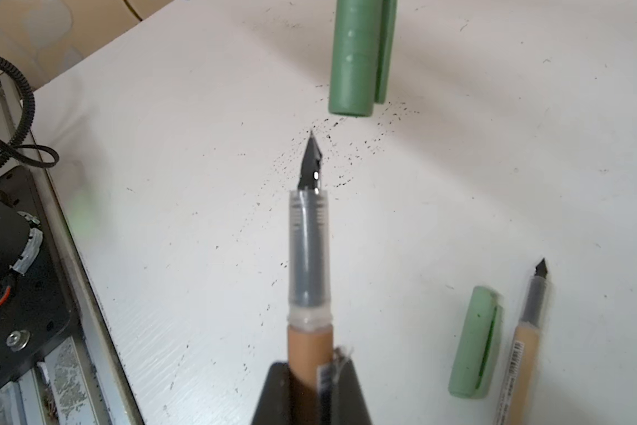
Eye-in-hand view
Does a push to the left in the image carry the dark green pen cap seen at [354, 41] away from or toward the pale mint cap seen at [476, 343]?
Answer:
Away from
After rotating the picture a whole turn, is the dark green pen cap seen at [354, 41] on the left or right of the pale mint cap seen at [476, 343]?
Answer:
Left
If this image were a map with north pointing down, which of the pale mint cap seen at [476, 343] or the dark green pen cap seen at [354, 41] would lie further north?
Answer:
The pale mint cap
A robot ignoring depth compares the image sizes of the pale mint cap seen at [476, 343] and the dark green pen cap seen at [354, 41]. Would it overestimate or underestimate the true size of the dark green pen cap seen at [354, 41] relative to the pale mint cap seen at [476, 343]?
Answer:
Overestimate
